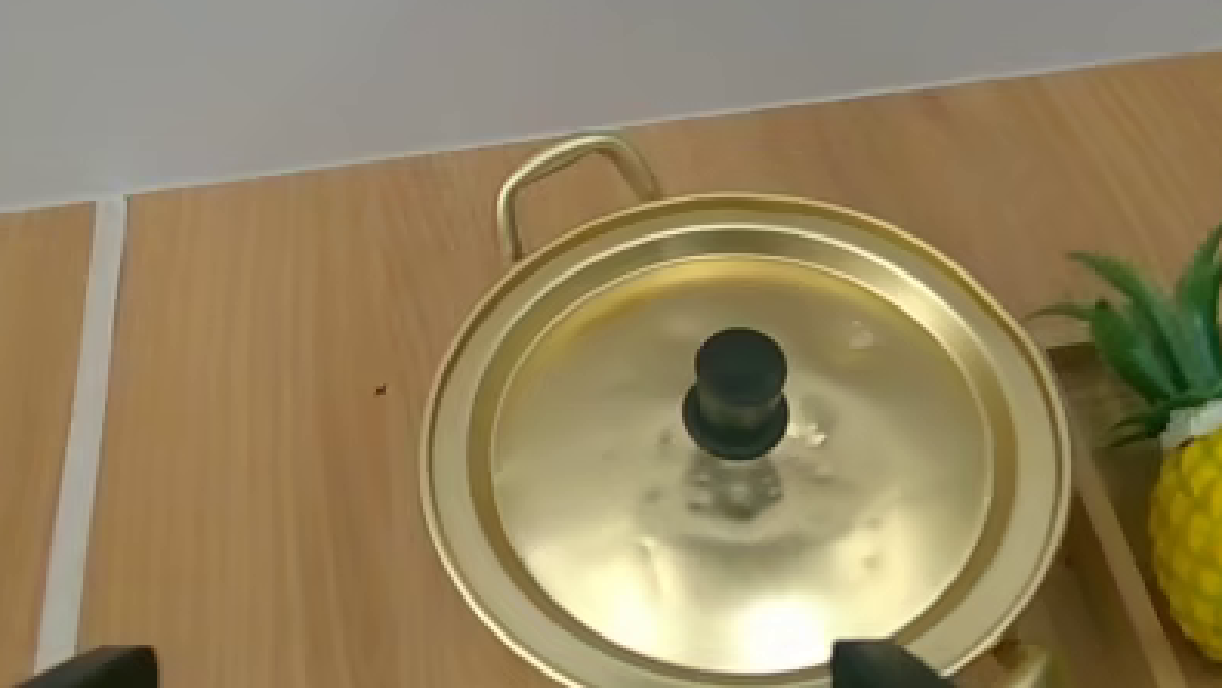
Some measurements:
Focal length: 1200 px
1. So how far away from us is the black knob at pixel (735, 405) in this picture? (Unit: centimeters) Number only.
29.7
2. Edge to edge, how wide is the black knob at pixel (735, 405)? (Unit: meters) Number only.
0.023
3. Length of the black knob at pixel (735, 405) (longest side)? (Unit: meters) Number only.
0.034
